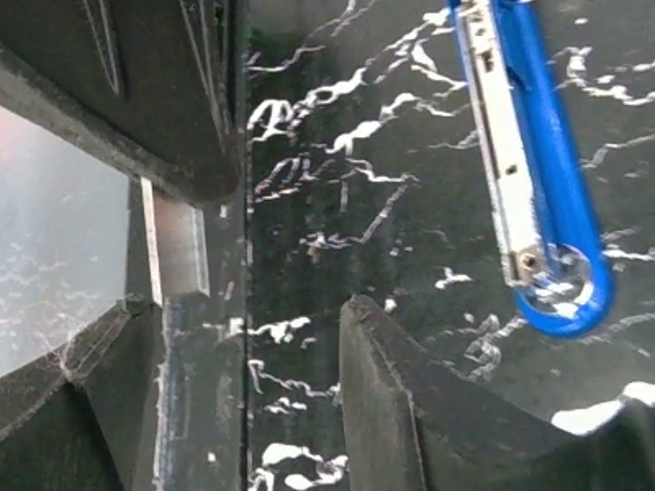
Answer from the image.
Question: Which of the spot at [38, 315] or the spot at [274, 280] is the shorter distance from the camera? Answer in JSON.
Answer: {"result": "spot at [274, 280]"}

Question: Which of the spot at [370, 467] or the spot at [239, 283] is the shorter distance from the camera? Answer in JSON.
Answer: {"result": "spot at [370, 467]"}

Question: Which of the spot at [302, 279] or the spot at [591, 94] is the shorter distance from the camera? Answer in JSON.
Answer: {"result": "spot at [591, 94]"}

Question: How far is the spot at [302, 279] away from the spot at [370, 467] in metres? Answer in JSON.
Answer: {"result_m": 0.286}

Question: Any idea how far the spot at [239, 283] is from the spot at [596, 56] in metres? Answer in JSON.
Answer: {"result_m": 0.228}

